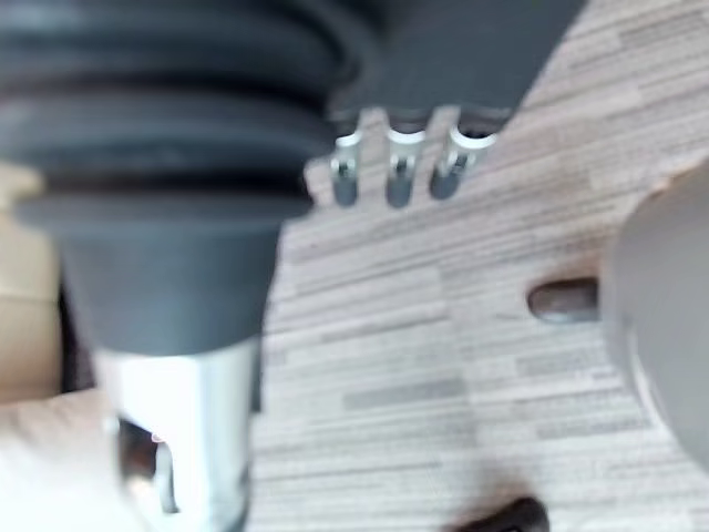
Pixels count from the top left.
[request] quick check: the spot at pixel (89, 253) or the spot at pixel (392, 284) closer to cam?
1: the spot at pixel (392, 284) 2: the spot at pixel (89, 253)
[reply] 2: the spot at pixel (89, 253)
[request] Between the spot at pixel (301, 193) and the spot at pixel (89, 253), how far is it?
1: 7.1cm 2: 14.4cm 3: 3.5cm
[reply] 3: 3.5cm
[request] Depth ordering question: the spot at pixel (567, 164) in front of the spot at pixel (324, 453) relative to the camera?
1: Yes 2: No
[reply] 1: Yes
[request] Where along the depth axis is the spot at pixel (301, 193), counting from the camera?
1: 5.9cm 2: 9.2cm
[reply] 1: 5.9cm
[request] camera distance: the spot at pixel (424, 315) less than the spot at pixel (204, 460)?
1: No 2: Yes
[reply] 1: No
